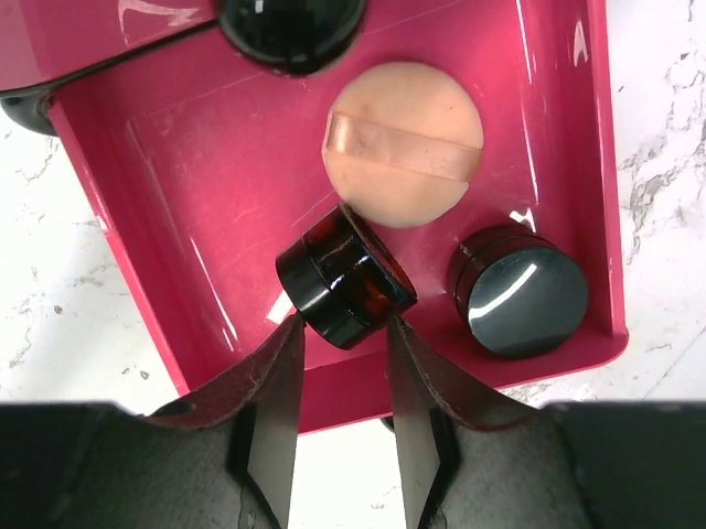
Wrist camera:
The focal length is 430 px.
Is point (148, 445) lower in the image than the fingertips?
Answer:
yes
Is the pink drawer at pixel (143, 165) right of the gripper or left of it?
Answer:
left
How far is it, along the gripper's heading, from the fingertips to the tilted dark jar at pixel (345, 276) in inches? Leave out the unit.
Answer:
0.3
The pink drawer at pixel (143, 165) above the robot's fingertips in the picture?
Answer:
yes
